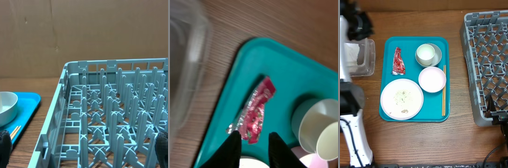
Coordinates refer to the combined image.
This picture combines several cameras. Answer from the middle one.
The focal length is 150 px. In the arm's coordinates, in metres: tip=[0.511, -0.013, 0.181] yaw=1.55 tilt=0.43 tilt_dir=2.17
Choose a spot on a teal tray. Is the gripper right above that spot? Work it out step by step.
Teal tray: at (245, 65)
Spot straight below the gripper: (218, 82)
Gap right in the picture ≈ 0.048 m
Gap up in the picture ≈ 0.028 m
Picture right, in the arm's axes = (cos(yaw), sin(yaw)) = (cos(1.55), sin(1.55)) = (0.021, 1.000)
Picture up, in the arm's axes = (-sin(yaw), cos(yaw)) = (-1.000, 0.021)
Move = gap right * picture right + gap up * picture up = 0.048 * (0.021, 1.000) + 0.028 * (-1.000, 0.021) = (-0.027, 0.049) m
Target = tip + move = (0.511, -0.013) + (-0.027, 0.049) = (0.484, 0.036) m
Length of the move = sqrt((-0.027)^2 + 0.049^2) = 0.056 m
Lined up (within 0.02 m)? 0.056 >= 0.02, so no
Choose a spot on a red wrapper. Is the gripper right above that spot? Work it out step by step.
Red wrapper: at (257, 110)
Spot straight below the gripper: (218, 82)
Gap right in the picture ≈ 0.066 m
Gap up in the picture ≈ -0.052 m
Picture right, in the arm's axes = (cos(yaw), sin(yaw)) = (cos(1.55), sin(1.55)) = (0.021, 1.000)
Picture up, in the arm's axes = (-sin(yaw), cos(yaw)) = (-1.000, 0.021)
Move = gap right * picture right + gap up * picture up = 0.066 * (0.021, 1.000) + (-0.052) * (-1.000, 0.021) = (0.053, 0.065) m
Target = tip + move = (0.511, -0.013) + (0.053, 0.065) = (0.564, 0.052) m
Length of the move = sqrt(0.053^2 + 0.065^2) = 0.084 m
Lined up (within 0.02 m)? 0.084 >= 0.02, so no
